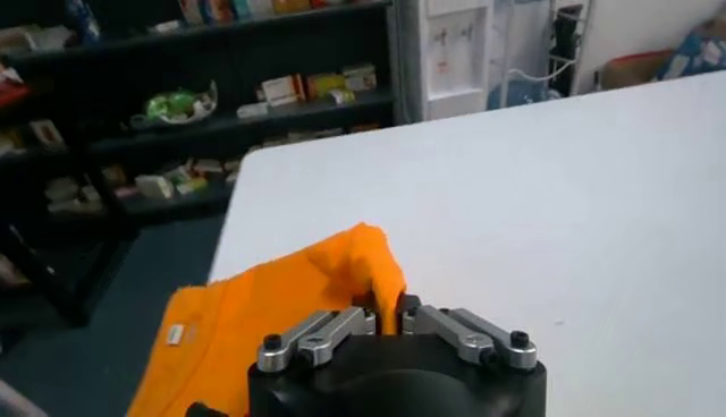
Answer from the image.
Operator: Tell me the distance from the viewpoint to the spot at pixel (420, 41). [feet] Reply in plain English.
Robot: 4.7 feet from the camera.
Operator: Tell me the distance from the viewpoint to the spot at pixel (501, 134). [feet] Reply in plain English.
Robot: 1.9 feet from the camera.
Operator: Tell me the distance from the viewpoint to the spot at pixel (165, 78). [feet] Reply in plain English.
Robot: 5.6 feet from the camera.
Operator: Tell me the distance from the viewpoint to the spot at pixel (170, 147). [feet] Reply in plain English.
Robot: 6.2 feet from the camera.
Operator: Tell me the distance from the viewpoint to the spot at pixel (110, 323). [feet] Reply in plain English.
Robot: 4.7 feet from the camera.
